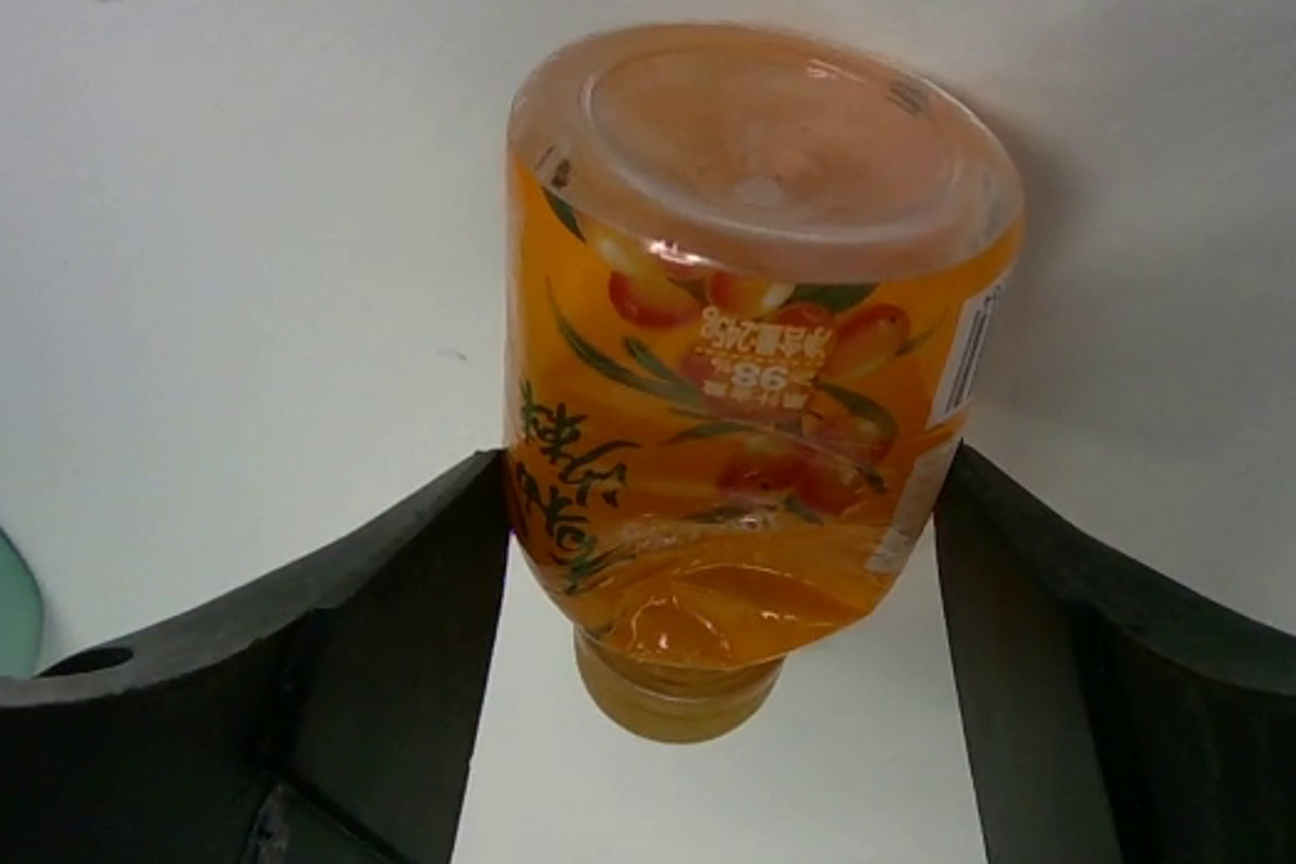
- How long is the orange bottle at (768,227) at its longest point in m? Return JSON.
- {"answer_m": 0.106}
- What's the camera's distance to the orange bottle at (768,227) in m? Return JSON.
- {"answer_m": 0.107}
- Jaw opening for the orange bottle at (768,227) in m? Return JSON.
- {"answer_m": 0.058}
